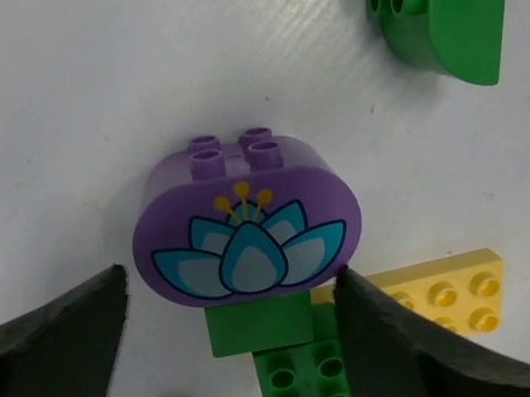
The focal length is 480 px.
**Question:** Suppose the green brick seen at (275, 322) gets packed so it sits right over the yellow brick seen at (455, 289). In the photo, does the green brick seen at (275, 322) move right or left?
**Answer:** right

**Question:** Sliding the green brick seen at (275, 322) straight sideways in the image until it meets the yellow brick seen at (455, 289), which direction would it travel: right or left?
**Answer:** right

**Question:** If the image is read out row by row starting from the top, is the purple lego seen at (248, 219) reached after the green brick seen at (275, 322)?
**Answer:** no

